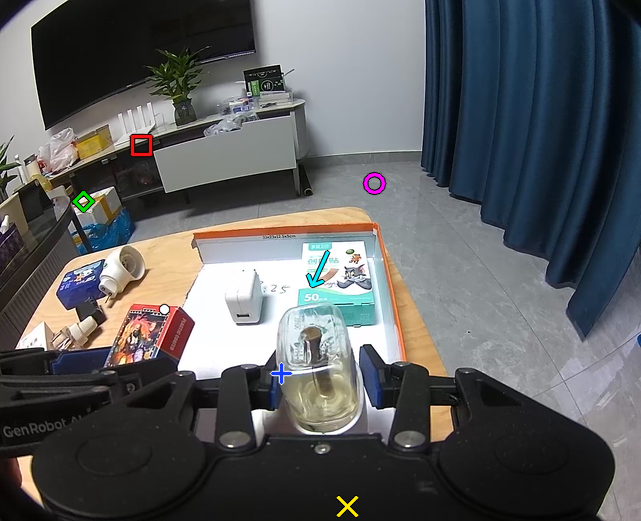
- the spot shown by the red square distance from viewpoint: 112.2 cm.
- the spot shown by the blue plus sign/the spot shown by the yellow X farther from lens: The spot shown by the blue plus sign.
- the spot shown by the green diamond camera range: 105.9 cm.
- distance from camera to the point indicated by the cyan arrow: 28.4 cm.
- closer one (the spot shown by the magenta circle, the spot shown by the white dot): The spot shown by the white dot.
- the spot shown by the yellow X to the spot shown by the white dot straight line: 16.4 cm.
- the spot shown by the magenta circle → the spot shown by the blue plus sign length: 149.6 cm.
